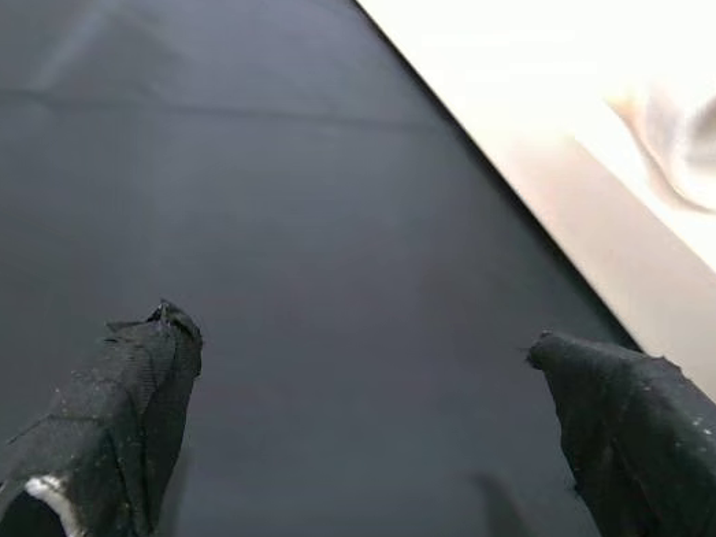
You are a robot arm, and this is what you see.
Seen from the camera, the point at (352, 210) lies at a depth of 0.244 meters.
Seen from the camera, the point at (264, 510) lies at a depth of 0.133 meters.
Seen from the camera, the point at (303, 328) lies at a depth of 0.193 meters.
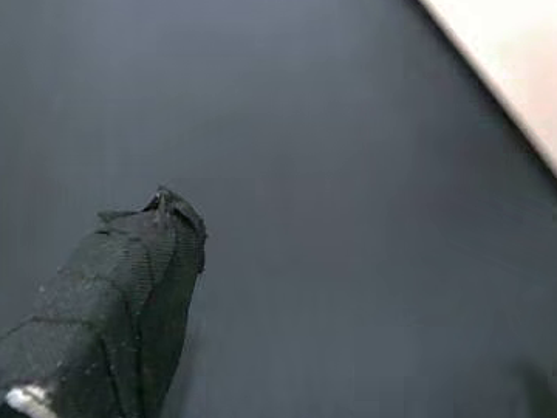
Seen from the camera, the point at (420, 398) lies at a depth of 0.147 meters.
Seen from the camera, the point at (472, 79) lies at a depth of 0.228 meters.
Seen from the camera, the point at (328, 90) lies at a depth of 0.218 meters.
